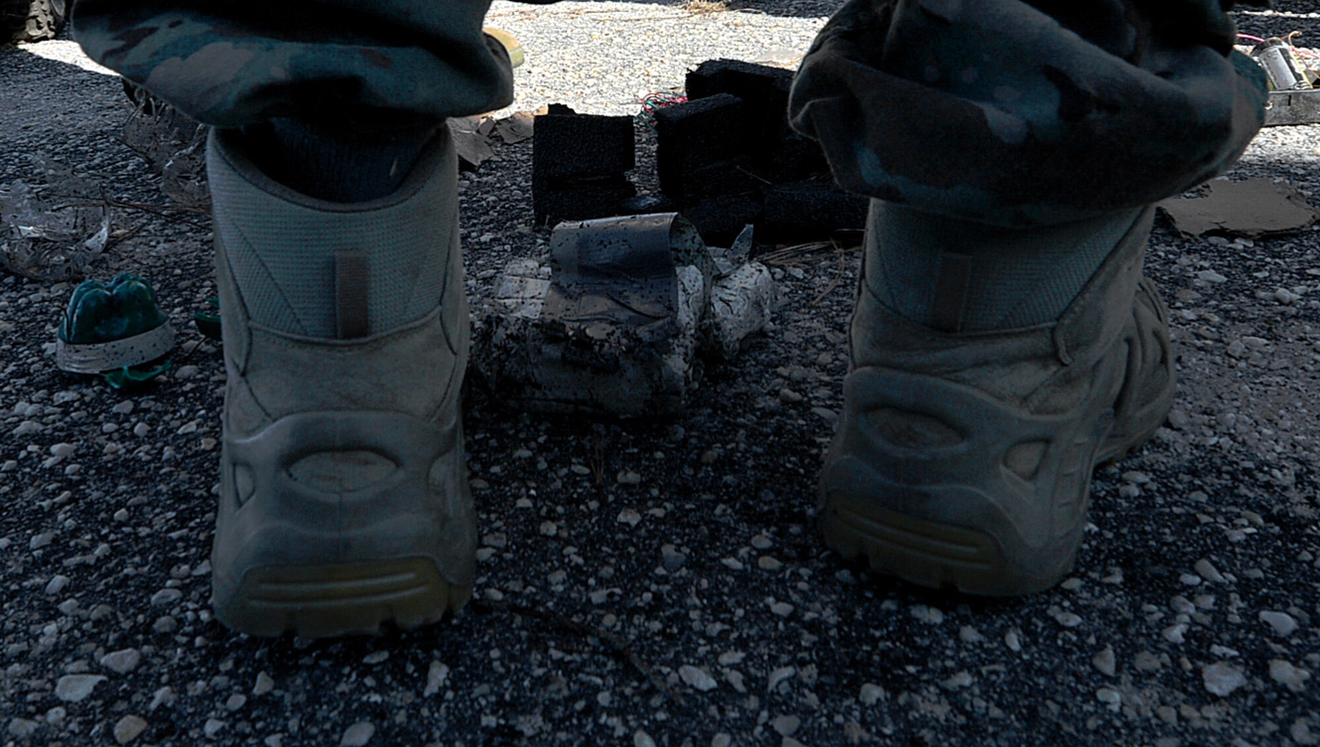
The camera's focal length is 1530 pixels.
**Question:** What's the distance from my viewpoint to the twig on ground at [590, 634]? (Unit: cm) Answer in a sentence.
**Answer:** By my estimate, the twig on ground at [590, 634] is 51.9 cm from the camera.

